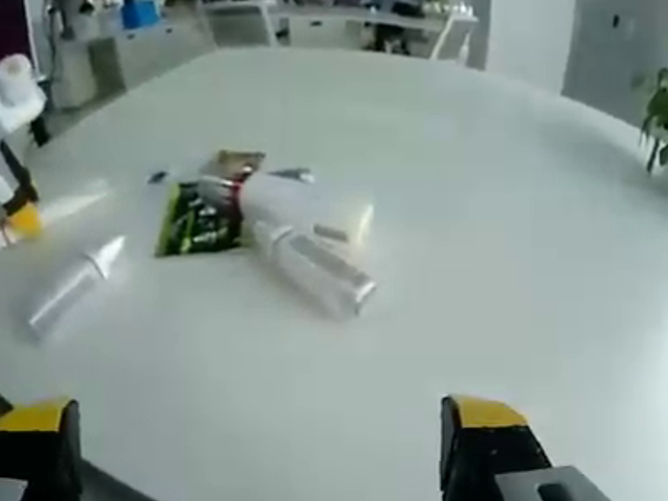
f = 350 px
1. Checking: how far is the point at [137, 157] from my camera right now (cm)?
About 44.4 cm
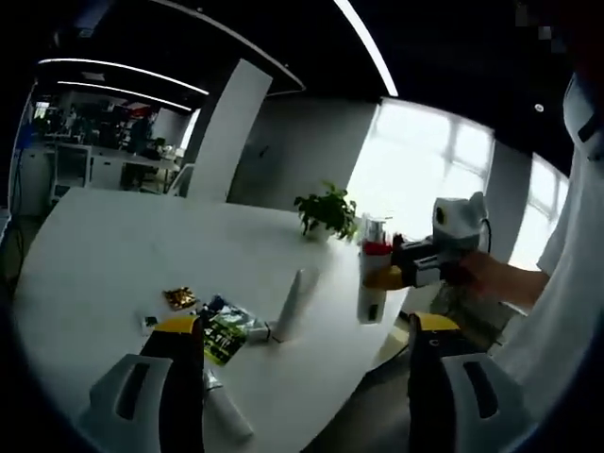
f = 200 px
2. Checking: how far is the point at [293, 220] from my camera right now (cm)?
About 156.4 cm
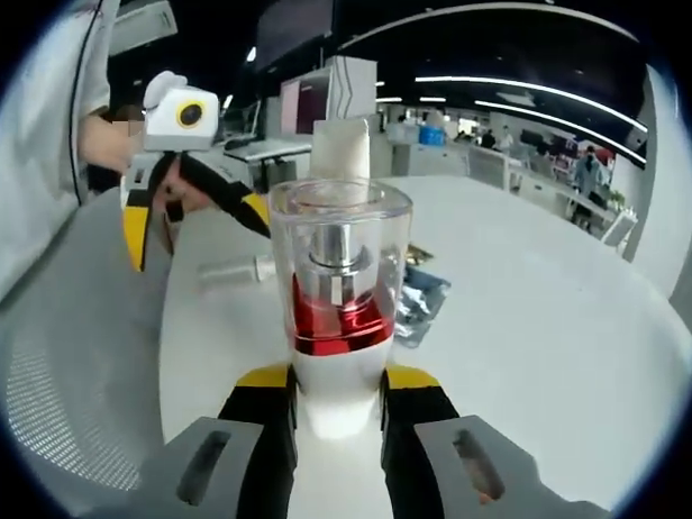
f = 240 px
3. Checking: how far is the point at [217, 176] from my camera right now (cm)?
About 20.1 cm
